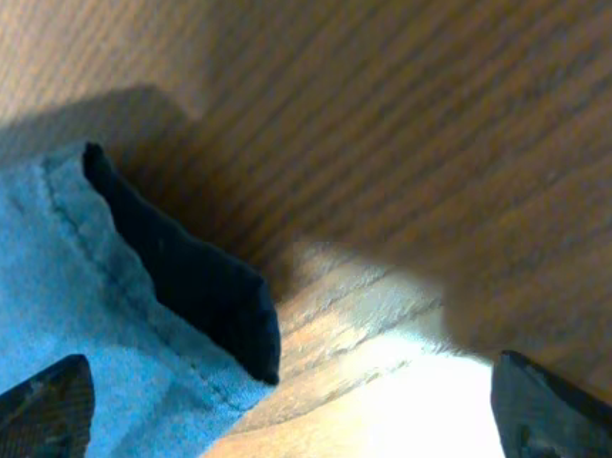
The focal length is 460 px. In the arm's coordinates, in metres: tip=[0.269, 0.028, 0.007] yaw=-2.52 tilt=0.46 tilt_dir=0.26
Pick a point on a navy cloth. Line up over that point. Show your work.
Navy cloth: pixel (16, 268)
Spot straight below the gripper: (326, 342)
Error right in the picture ≈ -0.086 m
Error up in the picture ≈ 0.011 m
Picture right, in the arm's axes = (cos(yaw), sin(yaw)) = (cos(-2.52), sin(-2.52)) = (-0.813, -0.582)
Picture up, in the arm's axes = (-sin(yaw), cos(yaw)) = (0.582, -0.813)
Move = error right × picture right + error up × picture up = -0.086 × (-0.813, -0.582) + 0.011 × (0.582, -0.813) = (0.076, 0.041) m
Goal = tip + move = (0.269, 0.028) + (0.076, 0.041) = (0.345, 0.069) m
Distance to move = √(0.076² + 0.041²) = 0.086 m
Lined up before moving (within 0.02 m)? 0.086 ≥ 0.02, so no
